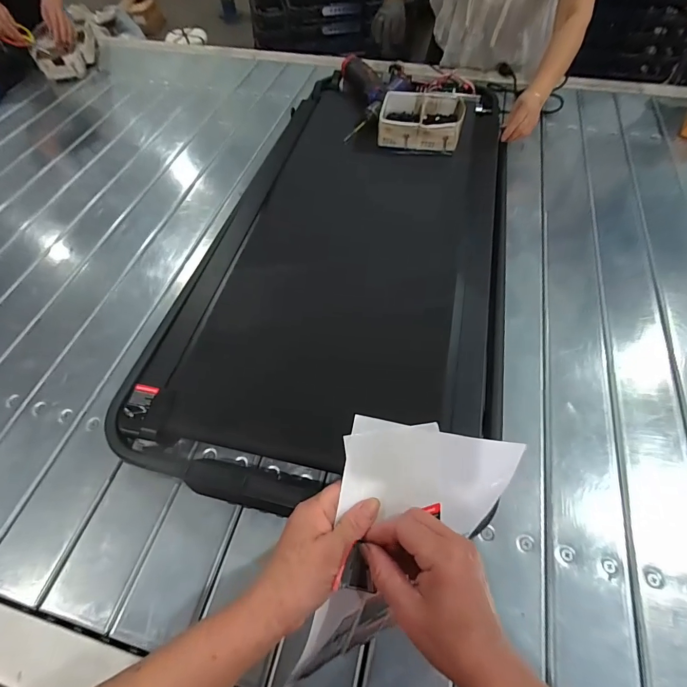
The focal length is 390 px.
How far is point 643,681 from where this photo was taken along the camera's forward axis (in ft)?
1.419

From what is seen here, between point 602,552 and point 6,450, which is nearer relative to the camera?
point 602,552

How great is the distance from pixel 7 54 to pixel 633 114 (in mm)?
2137

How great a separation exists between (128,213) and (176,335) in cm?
50.5

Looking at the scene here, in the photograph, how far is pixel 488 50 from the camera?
1.244 meters

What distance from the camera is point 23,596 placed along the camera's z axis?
1.627 ft

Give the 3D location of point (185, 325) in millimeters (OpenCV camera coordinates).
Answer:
(-256, -29, 630)

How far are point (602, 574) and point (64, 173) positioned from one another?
1.546 m

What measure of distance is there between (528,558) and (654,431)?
0.279m

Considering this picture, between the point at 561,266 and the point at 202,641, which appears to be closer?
the point at 202,641

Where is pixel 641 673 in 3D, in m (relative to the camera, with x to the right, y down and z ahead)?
(0.333, 0.368, 0.435)

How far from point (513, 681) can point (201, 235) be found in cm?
90.0

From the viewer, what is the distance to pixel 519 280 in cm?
75.4

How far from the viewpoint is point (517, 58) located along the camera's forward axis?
1.245 metres

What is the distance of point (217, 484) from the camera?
0.484 meters

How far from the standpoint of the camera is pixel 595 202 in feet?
3.056

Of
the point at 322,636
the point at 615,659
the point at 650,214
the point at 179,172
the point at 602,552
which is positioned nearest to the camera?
the point at 322,636

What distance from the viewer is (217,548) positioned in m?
0.518

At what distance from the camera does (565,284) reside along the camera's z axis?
0.765 m

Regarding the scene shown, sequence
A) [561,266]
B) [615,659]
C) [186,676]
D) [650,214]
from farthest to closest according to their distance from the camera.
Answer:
1. [650,214]
2. [561,266]
3. [615,659]
4. [186,676]

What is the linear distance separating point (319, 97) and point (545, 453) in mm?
1026

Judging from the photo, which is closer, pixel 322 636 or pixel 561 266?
pixel 322 636

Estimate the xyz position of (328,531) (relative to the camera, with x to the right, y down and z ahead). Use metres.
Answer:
(-0.011, 0.137, 0.285)
